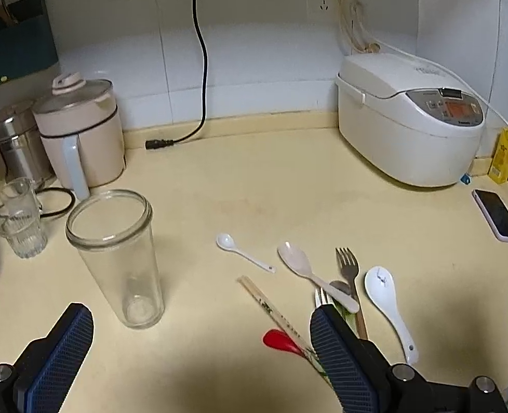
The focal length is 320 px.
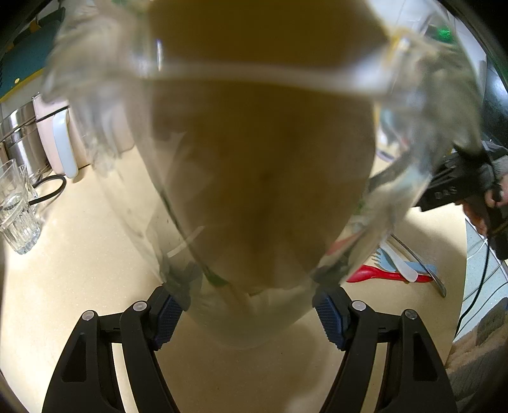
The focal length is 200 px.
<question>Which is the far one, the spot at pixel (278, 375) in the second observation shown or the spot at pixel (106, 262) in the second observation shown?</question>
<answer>Of the spot at pixel (278, 375) in the second observation shown and the spot at pixel (106, 262) in the second observation shown, the one with the larger depth is the spot at pixel (106, 262) in the second observation shown.</answer>
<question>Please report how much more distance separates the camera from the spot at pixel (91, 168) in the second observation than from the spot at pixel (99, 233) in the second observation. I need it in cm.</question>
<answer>Along the optical axis, the spot at pixel (91, 168) in the second observation is offset behind the spot at pixel (99, 233) in the second observation by 9.7 cm.</answer>
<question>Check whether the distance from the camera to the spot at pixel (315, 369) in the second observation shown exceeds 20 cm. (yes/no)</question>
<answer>no</answer>
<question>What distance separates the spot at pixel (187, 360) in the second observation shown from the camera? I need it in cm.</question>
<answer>The image puts the spot at pixel (187, 360) in the second observation shown at a depth of 10.3 cm.</answer>
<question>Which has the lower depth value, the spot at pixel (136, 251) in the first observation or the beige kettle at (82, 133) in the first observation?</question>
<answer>Comparing the spot at pixel (136, 251) in the first observation with the beige kettle at (82, 133) in the first observation, the nearer to the camera is the spot at pixel (136, 251) in the first observation.</answer>
